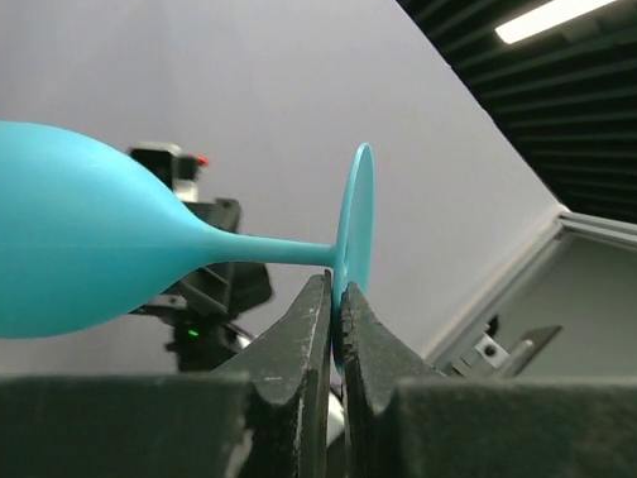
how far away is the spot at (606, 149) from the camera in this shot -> 3.04 m
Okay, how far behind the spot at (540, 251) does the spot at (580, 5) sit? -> 1.20 m
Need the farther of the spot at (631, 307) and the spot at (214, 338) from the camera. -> The spot at (631, 307)
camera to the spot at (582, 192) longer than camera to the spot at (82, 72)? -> Yes
